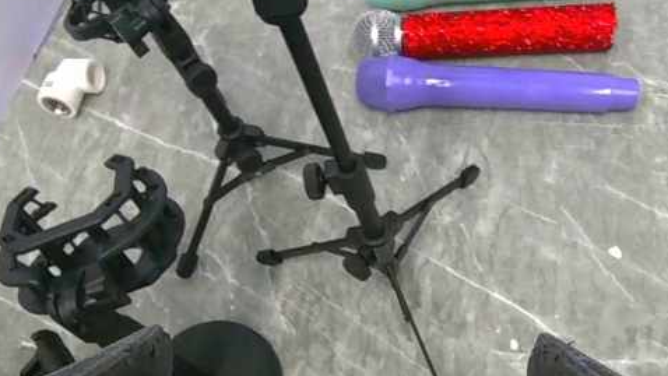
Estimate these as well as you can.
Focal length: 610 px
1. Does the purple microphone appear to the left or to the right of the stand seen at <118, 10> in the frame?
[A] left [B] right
[B] right
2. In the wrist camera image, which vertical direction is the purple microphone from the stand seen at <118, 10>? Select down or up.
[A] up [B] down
[B] down
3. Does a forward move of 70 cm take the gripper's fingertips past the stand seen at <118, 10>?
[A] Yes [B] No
[A] Yes
